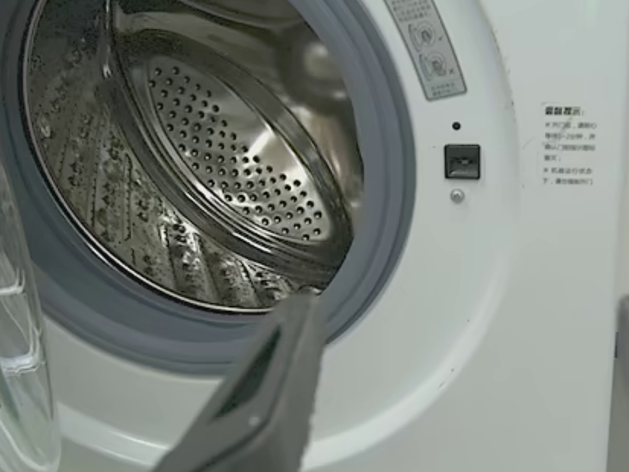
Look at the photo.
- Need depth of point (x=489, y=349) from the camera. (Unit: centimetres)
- 48.0 centimetres
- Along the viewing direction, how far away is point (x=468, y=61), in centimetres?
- 43.4 centimetres
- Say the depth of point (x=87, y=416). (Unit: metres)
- 0.632 metres
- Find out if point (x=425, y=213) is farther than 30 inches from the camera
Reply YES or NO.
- NO
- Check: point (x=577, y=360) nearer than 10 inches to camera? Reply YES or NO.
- NO
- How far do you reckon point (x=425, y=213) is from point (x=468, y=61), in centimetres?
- 10.1 centimetres
